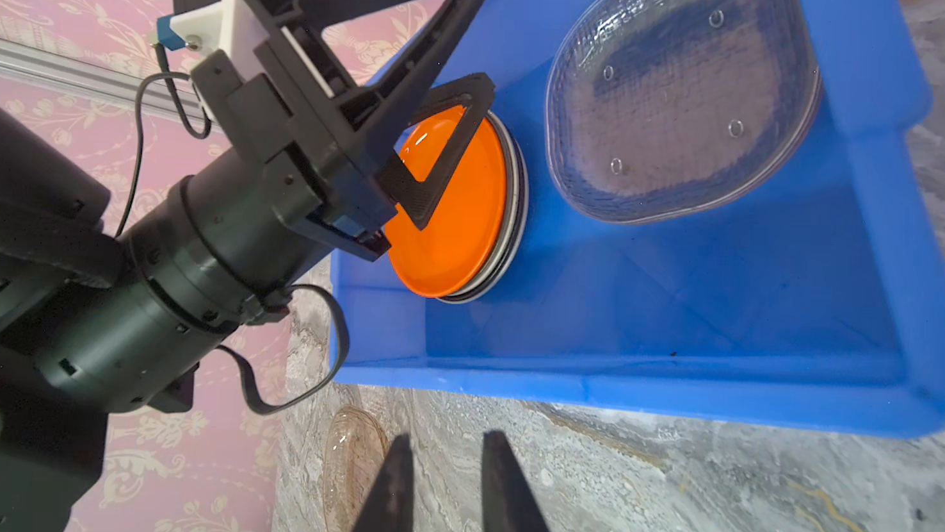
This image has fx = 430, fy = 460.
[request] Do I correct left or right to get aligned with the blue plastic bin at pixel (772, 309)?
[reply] right
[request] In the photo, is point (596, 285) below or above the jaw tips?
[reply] above
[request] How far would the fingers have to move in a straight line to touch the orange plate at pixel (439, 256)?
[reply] 10.2 in
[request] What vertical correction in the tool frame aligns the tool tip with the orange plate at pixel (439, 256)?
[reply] 4.0 in down
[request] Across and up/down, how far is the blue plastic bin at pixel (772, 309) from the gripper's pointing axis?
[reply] 6.3 in right, 1.8 in down
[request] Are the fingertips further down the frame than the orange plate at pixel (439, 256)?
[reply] yes
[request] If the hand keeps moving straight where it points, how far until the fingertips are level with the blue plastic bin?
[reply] 4.0 in
